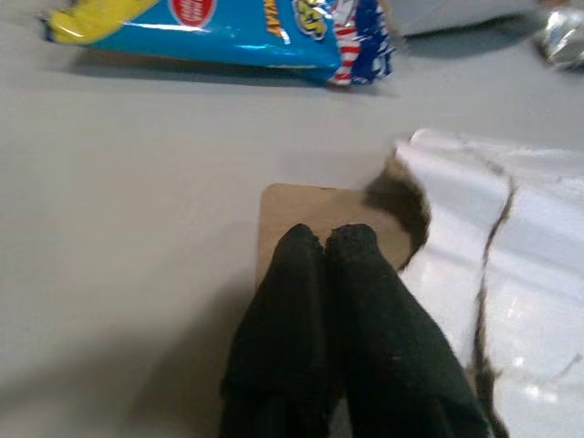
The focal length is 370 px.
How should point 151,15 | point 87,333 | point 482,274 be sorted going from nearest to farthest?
1. point 87,333
2. point 482,274
3. point 151,15

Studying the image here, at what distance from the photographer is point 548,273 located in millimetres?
111

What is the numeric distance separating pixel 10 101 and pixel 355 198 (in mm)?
136

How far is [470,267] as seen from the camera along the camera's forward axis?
10.8 cm

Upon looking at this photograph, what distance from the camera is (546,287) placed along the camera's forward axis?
0.108m

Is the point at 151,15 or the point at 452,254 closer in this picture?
the point at 452,254

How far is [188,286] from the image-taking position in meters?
0.097

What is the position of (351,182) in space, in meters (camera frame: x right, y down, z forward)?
(0.020, -0.014, 0.132)

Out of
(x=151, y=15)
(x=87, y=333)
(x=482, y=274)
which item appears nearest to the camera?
(x=87, y=333)

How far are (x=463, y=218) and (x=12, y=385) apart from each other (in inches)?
4.86

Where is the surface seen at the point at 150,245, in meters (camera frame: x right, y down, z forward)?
(-0.041, 0.007, 0.104)

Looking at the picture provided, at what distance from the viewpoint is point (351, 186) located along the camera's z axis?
5.15 inches

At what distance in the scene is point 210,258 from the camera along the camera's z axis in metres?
0.103

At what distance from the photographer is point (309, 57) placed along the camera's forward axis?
0.158 m

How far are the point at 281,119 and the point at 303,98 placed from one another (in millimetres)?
21

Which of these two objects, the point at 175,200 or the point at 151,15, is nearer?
the point at 175,200

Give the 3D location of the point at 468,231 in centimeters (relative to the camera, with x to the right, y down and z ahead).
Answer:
(5.4, 0.3, 11.3)

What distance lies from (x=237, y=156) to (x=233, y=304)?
2.31 inches

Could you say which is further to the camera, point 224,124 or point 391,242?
point 224,124

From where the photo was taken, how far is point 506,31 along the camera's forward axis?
249 mm

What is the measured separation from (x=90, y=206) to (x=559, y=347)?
0.451ft

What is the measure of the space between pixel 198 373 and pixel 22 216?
71mm

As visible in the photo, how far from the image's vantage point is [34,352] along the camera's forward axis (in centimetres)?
8.2
